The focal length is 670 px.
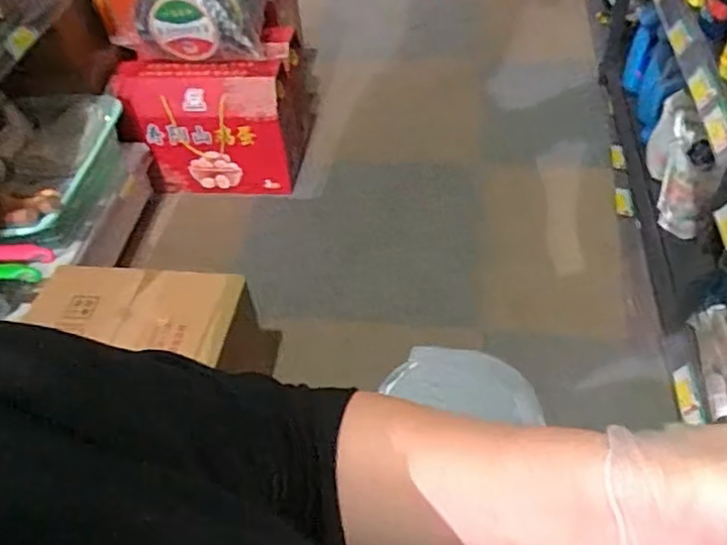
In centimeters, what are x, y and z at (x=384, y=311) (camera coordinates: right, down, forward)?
(4.6, 8.7, 150.4)

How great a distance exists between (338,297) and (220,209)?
0.350m

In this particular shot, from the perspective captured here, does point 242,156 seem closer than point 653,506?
No

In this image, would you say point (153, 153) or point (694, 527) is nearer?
point (694, 527)

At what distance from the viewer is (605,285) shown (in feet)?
4.604

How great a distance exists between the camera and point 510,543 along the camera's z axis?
33.3 cm

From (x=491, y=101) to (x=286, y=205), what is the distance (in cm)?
67.3

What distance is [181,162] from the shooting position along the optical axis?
1.518 meters

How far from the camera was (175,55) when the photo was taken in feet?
4.593

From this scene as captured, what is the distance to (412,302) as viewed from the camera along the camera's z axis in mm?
1491

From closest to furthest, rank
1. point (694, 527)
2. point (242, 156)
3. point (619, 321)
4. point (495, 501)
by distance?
point (694, 527), point (495, 501), point (619, 321), point (242, 156)

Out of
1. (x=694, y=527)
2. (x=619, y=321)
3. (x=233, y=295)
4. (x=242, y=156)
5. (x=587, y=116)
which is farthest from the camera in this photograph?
(x=587, y=116)

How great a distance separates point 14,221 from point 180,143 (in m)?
0.427

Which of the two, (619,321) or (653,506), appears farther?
(619,321)

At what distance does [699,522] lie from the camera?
10.89 inches

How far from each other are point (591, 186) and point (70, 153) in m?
1.144

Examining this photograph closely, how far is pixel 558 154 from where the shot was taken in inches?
67.28

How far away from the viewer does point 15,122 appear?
52.44 inches

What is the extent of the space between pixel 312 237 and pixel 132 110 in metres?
0.472

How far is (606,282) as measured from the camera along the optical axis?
140.6 cm

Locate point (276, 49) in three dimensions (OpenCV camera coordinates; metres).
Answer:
(-0.194, -0.493, 1.489)

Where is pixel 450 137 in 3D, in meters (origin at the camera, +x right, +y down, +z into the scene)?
(0.240, -0.370, 1.844)

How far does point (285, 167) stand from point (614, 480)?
51.33 inches
